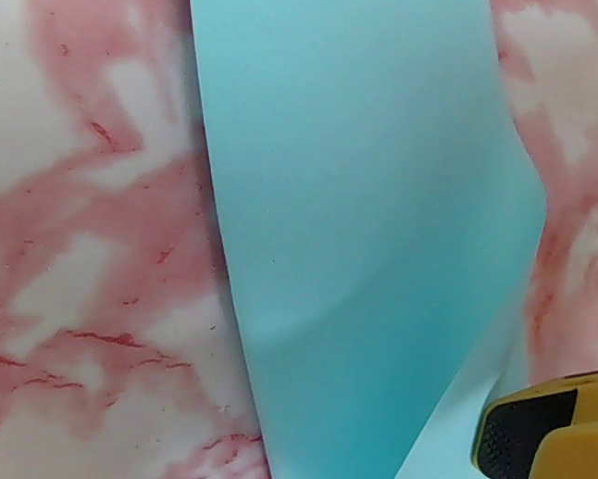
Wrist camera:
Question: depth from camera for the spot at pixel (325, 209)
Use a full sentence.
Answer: As far as I can tell, the spot at pixel (325, 209) is 12.6 cm from the camera.

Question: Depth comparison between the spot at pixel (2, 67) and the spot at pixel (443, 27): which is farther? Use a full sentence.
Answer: Comparing the spot at pixel (443, 27) and the spot at pixel (2, 67), the more distant object is the spot at pixel (443, 27).

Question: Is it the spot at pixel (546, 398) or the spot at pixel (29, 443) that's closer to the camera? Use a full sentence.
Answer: Depth-wise, of the spot at pixel (546, 398) and the spot at pixel (29, 443), the nearer is the spot at pixel (29, 443).

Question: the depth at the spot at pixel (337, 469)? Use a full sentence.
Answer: The spot at pixel (337, 469) sits 12.8 cm from the camera.

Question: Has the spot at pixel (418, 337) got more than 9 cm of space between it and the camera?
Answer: yes

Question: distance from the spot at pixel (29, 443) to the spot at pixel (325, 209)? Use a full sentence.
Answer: distance from the spot at pixel (29, 443) to the spot at pixel (325, 209) is roughly 7.1 cm

